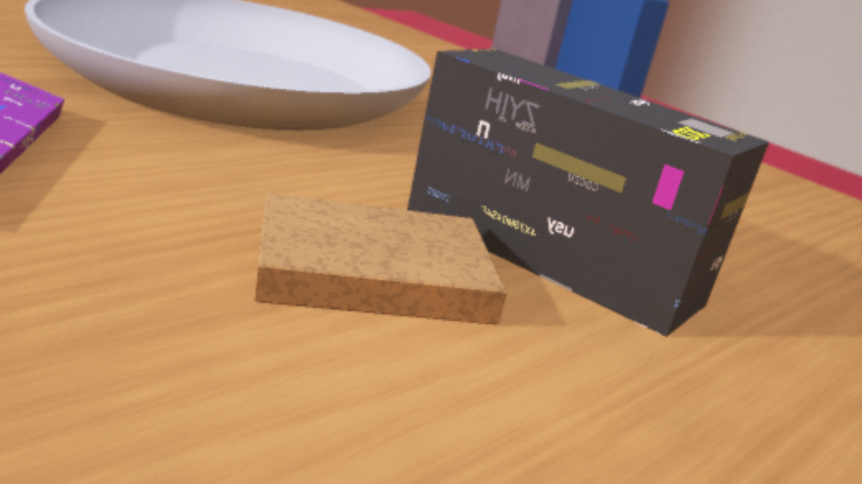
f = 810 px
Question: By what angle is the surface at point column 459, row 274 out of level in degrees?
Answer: 0°

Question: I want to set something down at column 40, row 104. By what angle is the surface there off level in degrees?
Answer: 17°

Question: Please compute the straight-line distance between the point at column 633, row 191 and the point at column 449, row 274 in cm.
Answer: 7.4 cm

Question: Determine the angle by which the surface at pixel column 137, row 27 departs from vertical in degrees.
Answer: 53°

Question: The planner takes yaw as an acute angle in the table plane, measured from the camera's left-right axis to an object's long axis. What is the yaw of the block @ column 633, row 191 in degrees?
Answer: 38°

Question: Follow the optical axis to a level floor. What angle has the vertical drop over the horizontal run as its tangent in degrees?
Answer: 23°

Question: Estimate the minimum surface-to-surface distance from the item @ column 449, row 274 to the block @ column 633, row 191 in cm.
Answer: 0.6 cm

